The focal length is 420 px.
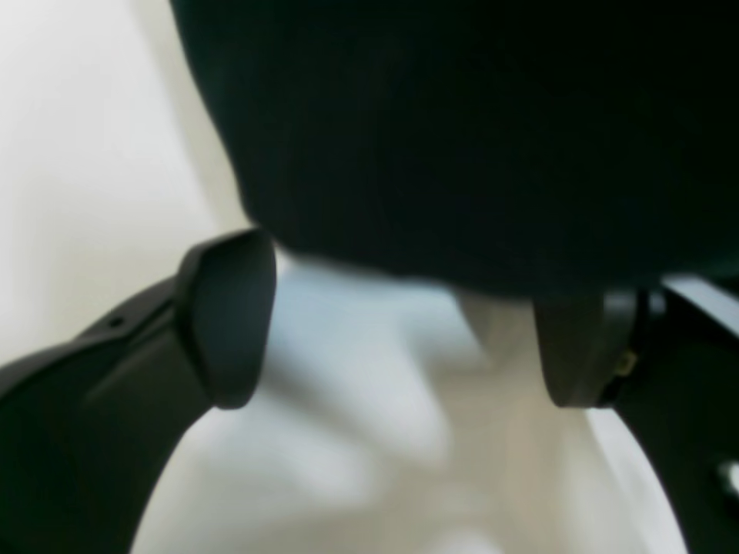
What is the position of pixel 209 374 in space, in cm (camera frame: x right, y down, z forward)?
(-3.0, 1.9, 8.3)

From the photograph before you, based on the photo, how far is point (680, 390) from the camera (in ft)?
0.20

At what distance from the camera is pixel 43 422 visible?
2.29 inches

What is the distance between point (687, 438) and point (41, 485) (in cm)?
9.3

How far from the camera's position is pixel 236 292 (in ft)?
0.30

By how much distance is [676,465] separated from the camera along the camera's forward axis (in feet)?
0.21

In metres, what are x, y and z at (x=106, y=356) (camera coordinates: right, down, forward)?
(-0.039, 0.012, 0.067)

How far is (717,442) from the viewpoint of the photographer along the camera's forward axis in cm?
5.6

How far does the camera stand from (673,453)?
2.52 inches

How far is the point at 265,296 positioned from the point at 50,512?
5.3 cm

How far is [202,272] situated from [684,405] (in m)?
0.09

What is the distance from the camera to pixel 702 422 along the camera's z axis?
2.32 inches

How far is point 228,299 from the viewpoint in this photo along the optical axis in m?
0.09

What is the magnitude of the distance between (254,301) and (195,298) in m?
0.02

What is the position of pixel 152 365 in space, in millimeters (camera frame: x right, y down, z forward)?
(-36, 15, 73)

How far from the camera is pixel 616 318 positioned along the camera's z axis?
67 millimetres
